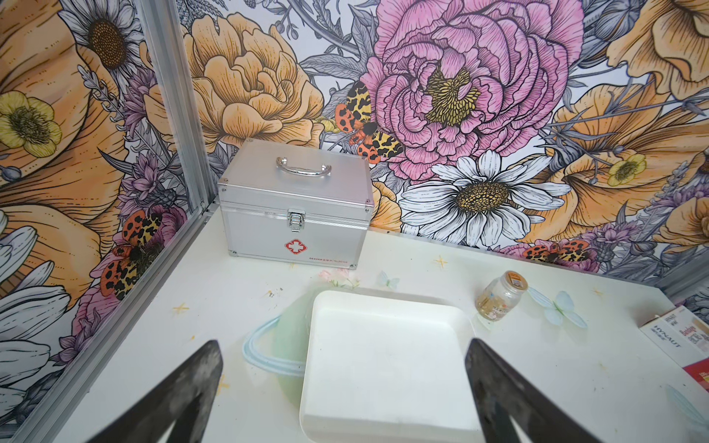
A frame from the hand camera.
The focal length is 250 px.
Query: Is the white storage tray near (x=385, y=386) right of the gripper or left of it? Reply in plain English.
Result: The lateral correction needed for the white storage tray near (x=385, y=386) is to the right.
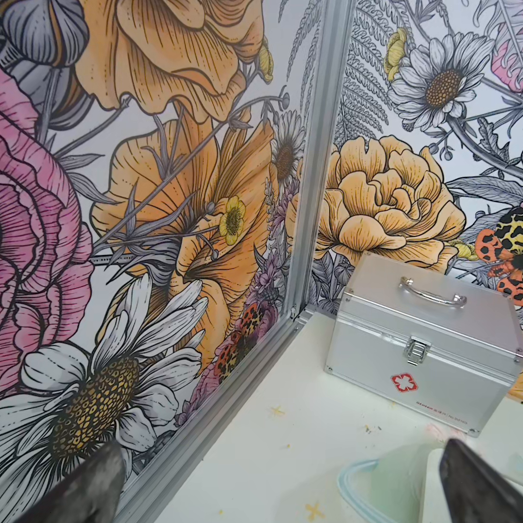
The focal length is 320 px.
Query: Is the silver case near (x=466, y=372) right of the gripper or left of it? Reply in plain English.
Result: The lateral correction needed for the silver case near (x=466, y=372) is to the right.
